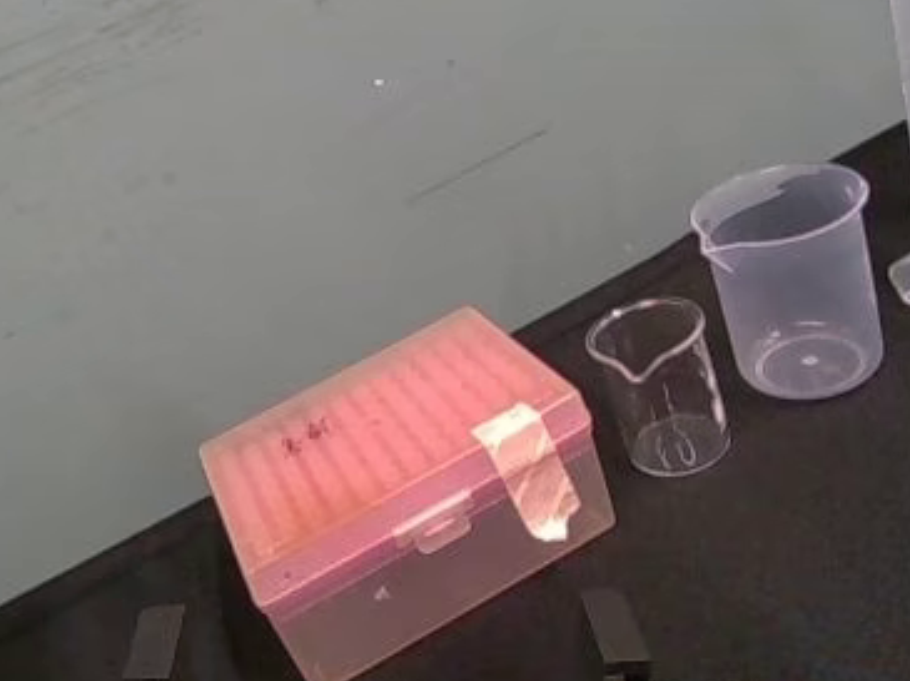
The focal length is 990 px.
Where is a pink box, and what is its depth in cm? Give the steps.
Pixel: (405, 500)
Endpoints: (246, 580), (577, 390)
Size in pixels = √((577 - 246)² + (580 - 390)²) = 382 px
Real size ≈ 12.0 cm
Depth = focal length × real size / size in pixels = 990 × 12.0 / 382 = 31.1 cm
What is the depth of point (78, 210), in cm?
63.1
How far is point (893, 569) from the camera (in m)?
0.26
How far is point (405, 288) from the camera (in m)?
0.71
